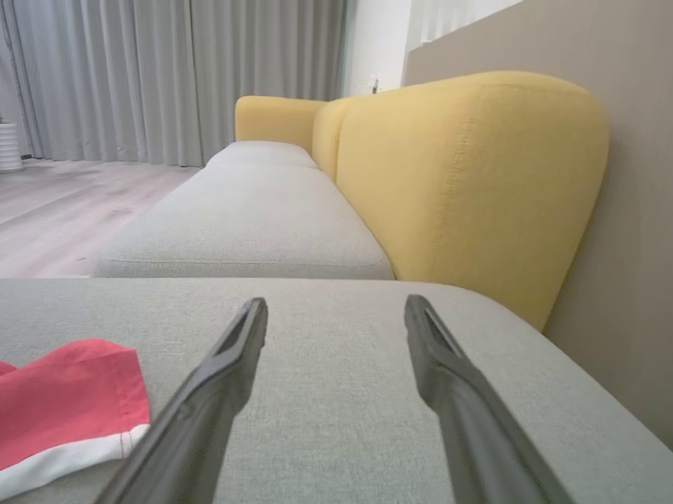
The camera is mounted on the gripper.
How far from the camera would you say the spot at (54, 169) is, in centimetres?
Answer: 289.2 cm
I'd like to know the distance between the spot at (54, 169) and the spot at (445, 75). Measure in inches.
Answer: 126.4 in
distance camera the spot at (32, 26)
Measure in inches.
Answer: 116.1 in
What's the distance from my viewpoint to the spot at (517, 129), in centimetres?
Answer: 54.9 cm
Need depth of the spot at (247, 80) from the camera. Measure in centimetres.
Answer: 340.3 cm
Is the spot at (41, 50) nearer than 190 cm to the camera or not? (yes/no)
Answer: no
